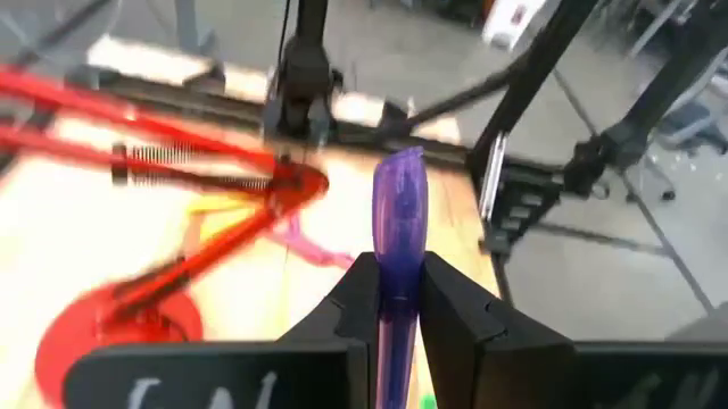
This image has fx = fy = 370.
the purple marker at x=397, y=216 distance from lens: 9.5 centimeters.
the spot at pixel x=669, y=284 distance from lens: 199.3 centimeters.
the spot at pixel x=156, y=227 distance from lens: 49.6 centimeters.
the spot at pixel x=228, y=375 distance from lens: 3.5 centimeters.
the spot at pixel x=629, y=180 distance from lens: 257.7 centimeters.
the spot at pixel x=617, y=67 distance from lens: 403.2 centimeters.
